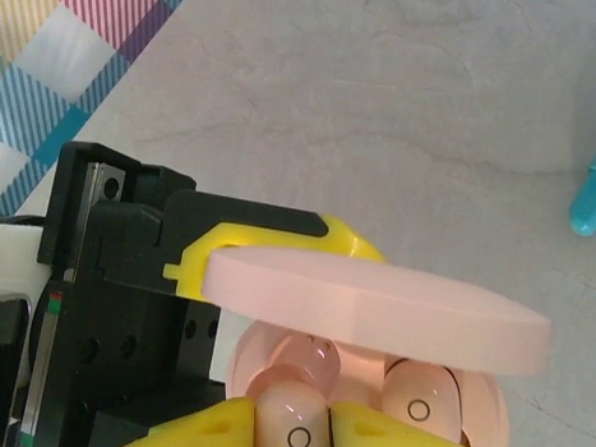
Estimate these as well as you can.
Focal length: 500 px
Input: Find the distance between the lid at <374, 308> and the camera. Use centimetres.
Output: 7 centimetres
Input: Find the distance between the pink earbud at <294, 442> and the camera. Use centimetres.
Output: 8 centimetres
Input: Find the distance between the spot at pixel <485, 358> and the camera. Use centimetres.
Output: 7 centimetres
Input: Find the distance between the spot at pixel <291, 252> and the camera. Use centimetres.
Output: 9 centimetres
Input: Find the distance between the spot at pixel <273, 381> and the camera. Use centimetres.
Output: 9 centimetres
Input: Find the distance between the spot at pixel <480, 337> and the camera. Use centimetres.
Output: 7 centimetres
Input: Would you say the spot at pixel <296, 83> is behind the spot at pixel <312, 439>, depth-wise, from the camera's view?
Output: yes
